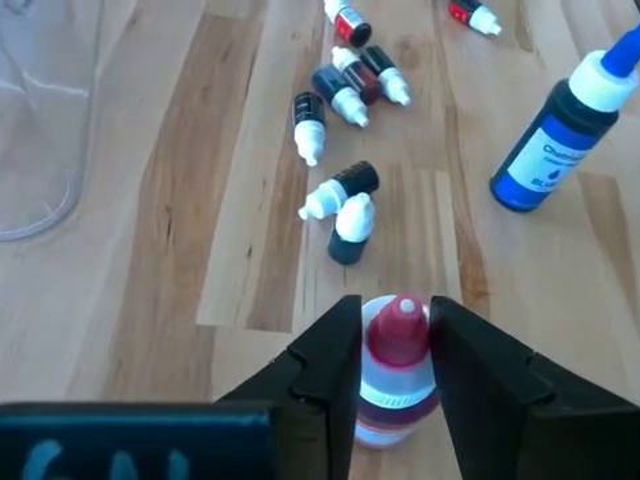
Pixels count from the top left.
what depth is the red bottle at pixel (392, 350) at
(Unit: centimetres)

It's about 10.2 centimetres away.

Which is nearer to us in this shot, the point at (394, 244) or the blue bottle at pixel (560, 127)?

I'd say the blue bottle at pixel (560, 127).

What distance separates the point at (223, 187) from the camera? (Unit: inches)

Its depth is about 9.8 inches.

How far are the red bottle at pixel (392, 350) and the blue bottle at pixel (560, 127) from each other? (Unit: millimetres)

Best guess: 167 millimetres.

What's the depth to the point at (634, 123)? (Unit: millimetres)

Approximately 321 millimetres.

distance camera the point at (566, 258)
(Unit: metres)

0.248 metres or so.

